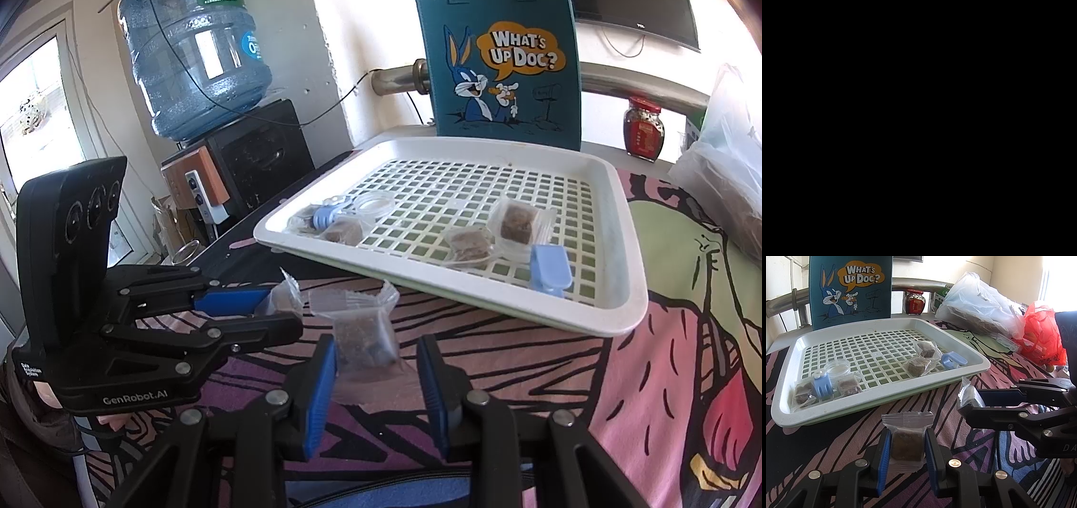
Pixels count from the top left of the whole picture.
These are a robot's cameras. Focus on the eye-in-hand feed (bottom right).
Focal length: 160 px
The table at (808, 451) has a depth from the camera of twelve centimetres.
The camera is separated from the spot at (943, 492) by six centimetres.
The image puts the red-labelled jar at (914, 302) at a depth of fifty-four centimetres.
